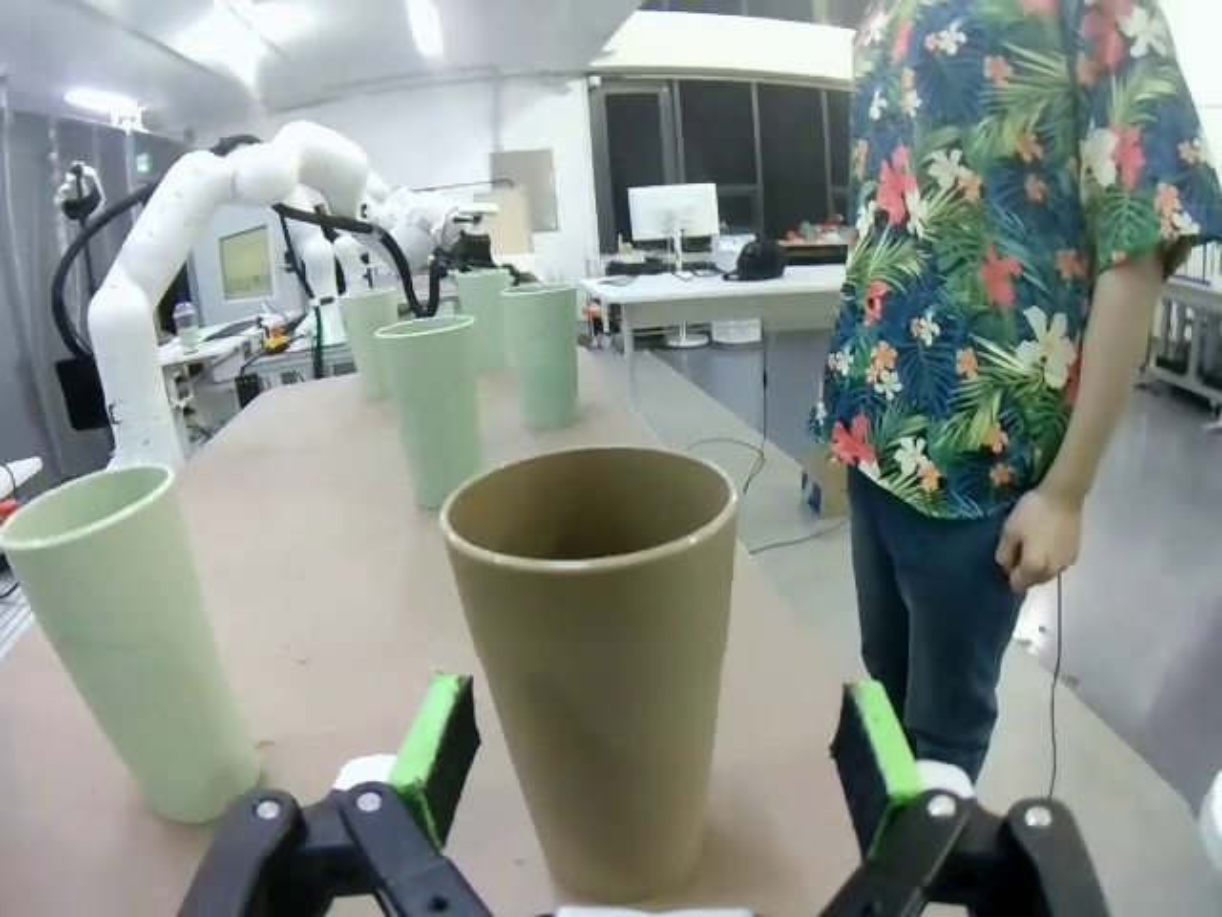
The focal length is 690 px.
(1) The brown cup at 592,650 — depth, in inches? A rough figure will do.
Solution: About 7 in.
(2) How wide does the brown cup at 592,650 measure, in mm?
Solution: About 72 mm.
